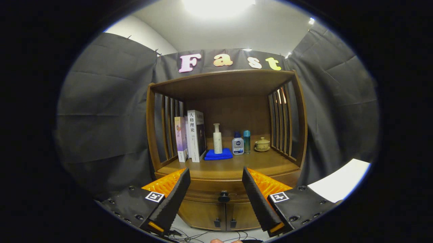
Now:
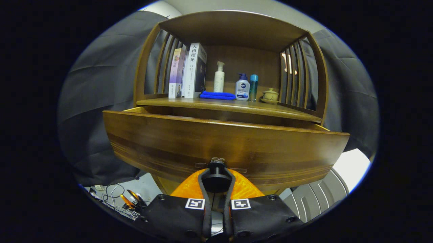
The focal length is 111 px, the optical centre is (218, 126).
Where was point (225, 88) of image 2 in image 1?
[223, 144]
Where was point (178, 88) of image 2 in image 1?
[185, 153]
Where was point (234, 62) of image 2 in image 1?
[227, 114]
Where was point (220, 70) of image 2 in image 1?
[216, 131]
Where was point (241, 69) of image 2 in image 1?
[234, 120]
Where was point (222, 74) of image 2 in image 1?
[219, 134]
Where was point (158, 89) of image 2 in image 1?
[169, 154]
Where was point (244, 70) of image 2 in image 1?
[237, 121]
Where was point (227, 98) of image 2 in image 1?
[226, 157]
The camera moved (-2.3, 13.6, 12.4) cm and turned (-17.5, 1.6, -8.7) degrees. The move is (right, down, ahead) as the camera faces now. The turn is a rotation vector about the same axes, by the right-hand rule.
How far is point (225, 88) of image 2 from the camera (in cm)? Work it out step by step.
In image 1: (223, 144)
Lens distortion: too large to triangulate
Depth ≈ 55.4 cm
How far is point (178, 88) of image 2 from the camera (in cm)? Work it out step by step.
In image 1: (185, 153)
Lens distortion: too large to triangulate
Depth ≈ 38.9 cm
